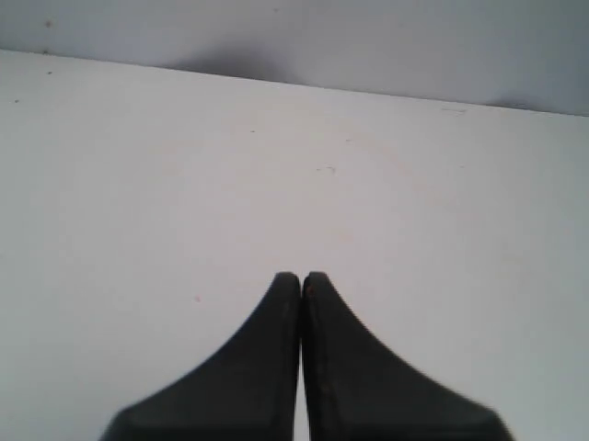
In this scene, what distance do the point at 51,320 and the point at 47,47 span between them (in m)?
0.317

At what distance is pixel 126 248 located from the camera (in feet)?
0.931

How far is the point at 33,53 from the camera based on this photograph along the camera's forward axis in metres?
0.450

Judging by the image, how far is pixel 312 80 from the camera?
469 millimetres

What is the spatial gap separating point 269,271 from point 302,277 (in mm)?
21

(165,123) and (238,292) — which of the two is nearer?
(238,292)

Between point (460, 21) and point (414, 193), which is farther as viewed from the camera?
point (460, 21)

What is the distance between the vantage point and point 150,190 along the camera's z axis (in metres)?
0.326

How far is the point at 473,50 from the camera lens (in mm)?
440

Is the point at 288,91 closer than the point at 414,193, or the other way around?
the point at 414,193

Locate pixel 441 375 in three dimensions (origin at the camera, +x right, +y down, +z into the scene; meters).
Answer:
(0.078, 0.092, 0.244)

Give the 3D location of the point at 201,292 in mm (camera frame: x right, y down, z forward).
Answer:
(-54, 53, 266)

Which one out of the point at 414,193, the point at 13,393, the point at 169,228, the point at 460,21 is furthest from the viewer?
the point at 460,21

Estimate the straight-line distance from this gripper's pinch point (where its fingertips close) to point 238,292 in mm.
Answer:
154

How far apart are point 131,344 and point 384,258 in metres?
0.163

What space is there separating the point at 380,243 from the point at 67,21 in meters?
0.356

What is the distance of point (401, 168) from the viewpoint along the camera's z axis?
380 mm

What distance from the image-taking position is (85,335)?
238 mm

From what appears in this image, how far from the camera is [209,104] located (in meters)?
0.420

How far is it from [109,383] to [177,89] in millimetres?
288

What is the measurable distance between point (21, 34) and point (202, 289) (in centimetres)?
34.3

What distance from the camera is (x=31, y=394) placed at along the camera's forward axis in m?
0.213

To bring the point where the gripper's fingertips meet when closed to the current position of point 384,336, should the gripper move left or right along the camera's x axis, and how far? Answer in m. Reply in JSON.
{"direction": "right", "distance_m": 0.049}

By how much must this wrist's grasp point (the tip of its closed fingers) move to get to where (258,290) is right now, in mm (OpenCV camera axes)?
(-23, 19, 151)

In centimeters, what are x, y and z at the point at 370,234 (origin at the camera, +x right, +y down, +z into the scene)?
(5.3, 2.3, 31.7)

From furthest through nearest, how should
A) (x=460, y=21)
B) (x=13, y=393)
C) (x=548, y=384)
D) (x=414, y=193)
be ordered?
(x=460, y=21) > (x=414, y=193) > (x=548, y=384) > (x=13, y=393)

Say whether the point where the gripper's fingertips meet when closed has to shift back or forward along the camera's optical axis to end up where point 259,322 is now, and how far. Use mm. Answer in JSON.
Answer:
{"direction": "back", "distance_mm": 31}
